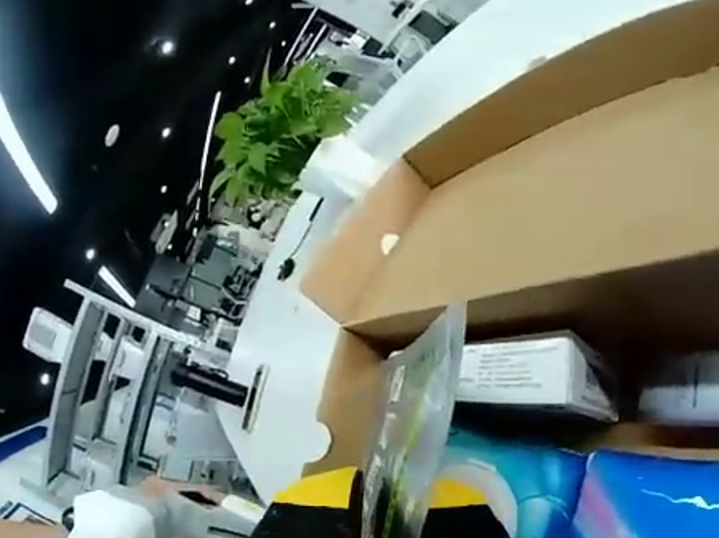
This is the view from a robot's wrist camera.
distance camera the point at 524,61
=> ~14.0 in
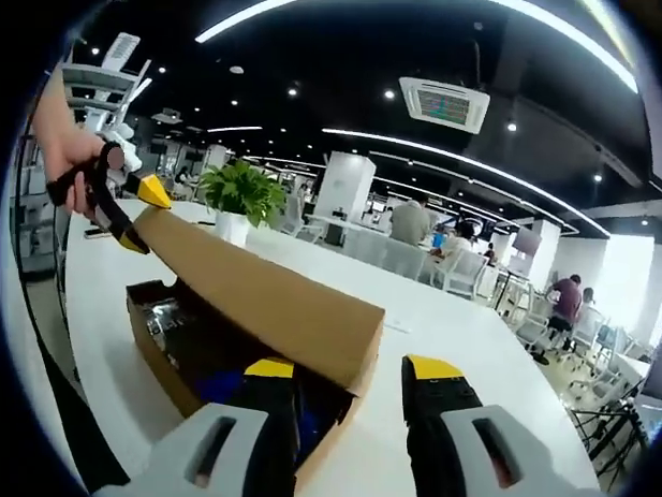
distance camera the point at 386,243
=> ~53.6 in
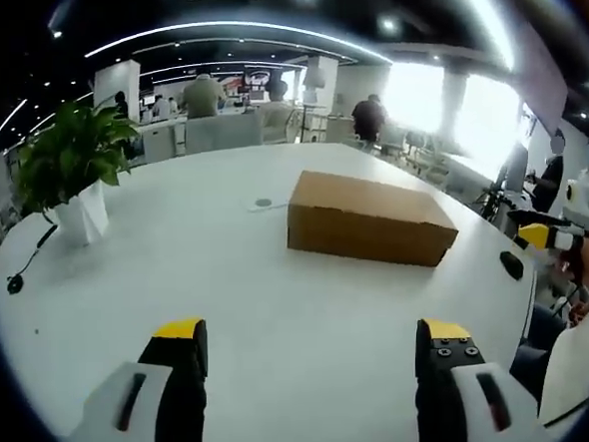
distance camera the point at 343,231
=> ~13.0 in
